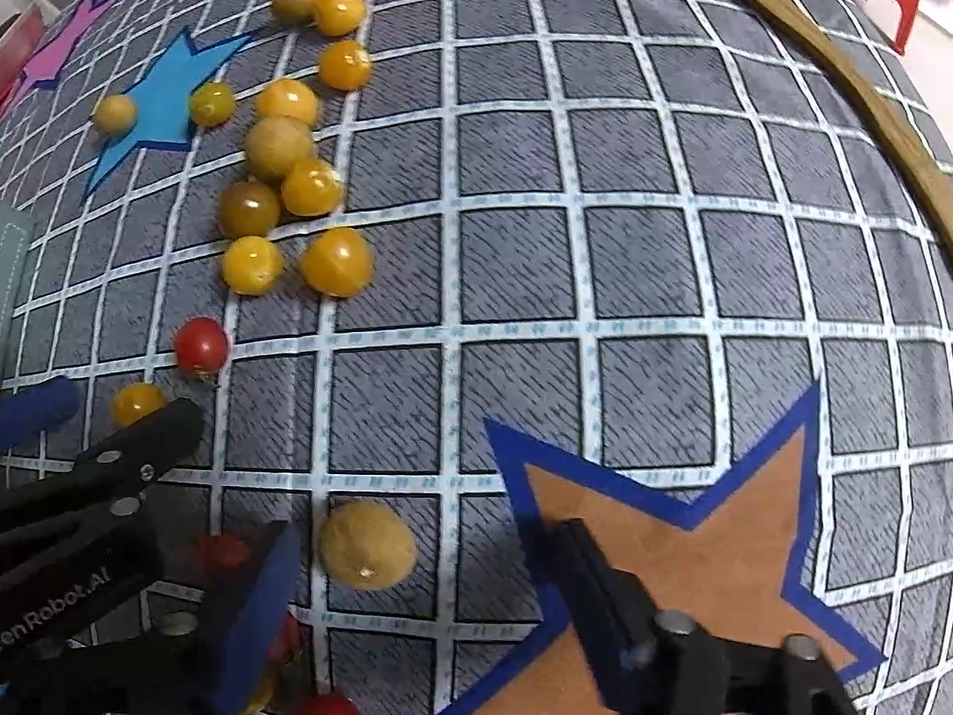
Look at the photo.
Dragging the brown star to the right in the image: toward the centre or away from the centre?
away from the centre
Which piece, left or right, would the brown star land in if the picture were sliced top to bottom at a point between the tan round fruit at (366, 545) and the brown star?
right
